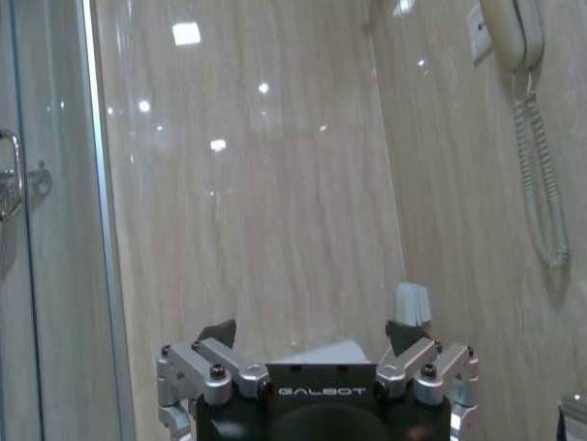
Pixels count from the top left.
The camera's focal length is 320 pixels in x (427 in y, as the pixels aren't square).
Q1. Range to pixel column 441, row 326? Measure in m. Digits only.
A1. 1.038

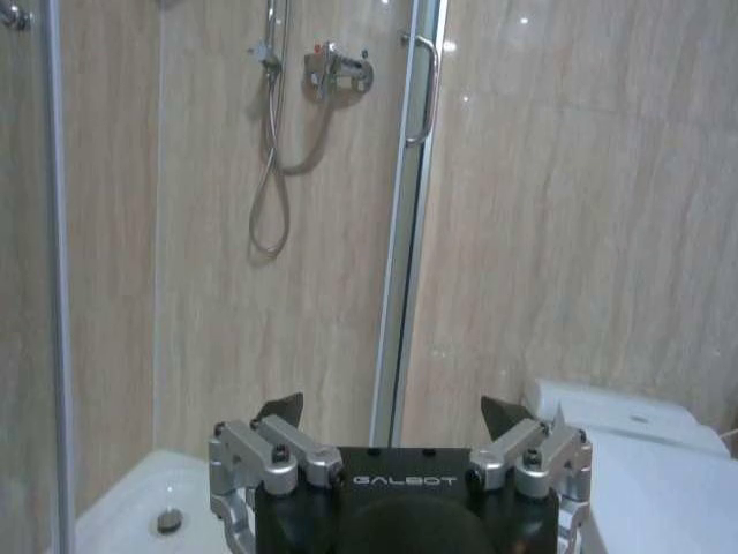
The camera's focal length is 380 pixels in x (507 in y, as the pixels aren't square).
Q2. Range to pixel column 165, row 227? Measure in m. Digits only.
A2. 1.243

